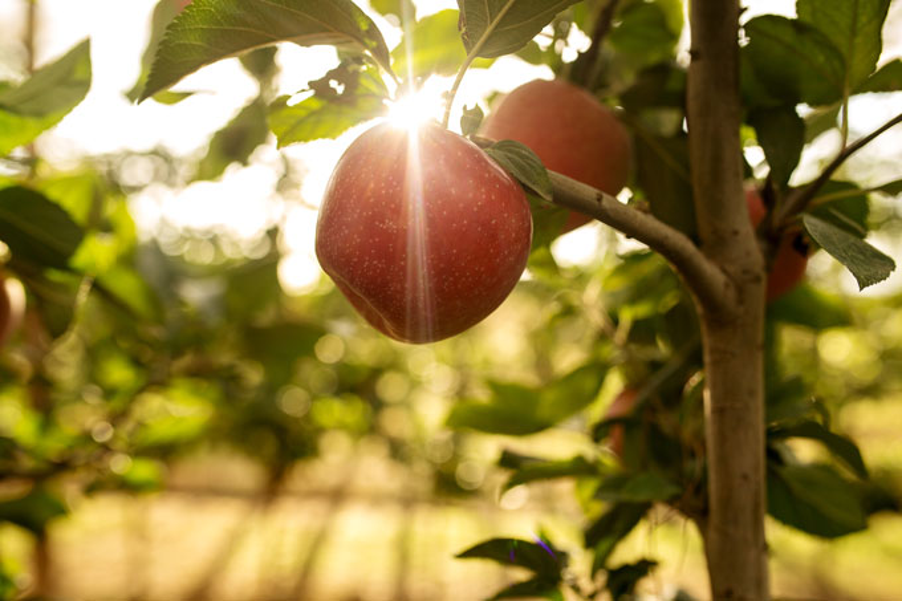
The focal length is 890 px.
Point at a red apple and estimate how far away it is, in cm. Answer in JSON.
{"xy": [422, 232], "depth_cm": 29.9}
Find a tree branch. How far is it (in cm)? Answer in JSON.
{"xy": [647, 235], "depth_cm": 29.9}
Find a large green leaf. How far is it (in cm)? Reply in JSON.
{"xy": [329, 106], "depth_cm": 36.1}
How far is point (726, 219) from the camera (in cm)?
34.6
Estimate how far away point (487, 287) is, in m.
0.305
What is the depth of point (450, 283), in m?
0.299
